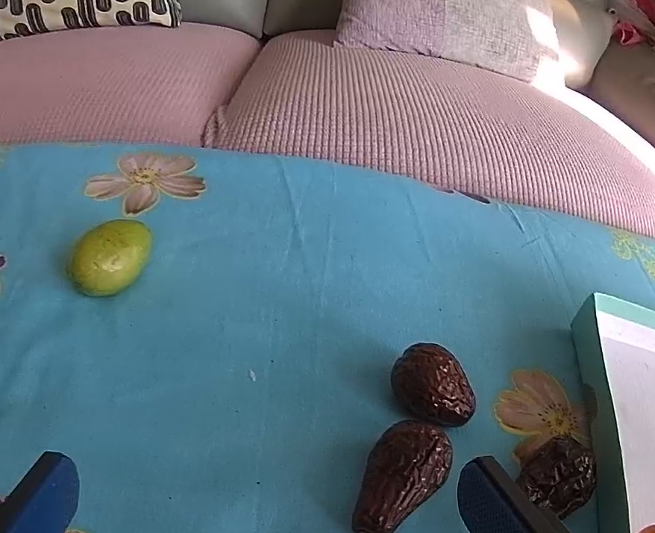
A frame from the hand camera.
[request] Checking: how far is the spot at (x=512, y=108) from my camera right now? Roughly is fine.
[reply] 21 in
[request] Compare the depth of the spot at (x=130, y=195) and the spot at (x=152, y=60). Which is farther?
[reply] The spot at (x=152, y=60)
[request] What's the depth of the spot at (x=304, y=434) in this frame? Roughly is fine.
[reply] 8 in
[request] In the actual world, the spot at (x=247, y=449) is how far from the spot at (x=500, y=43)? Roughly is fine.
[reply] 28 in
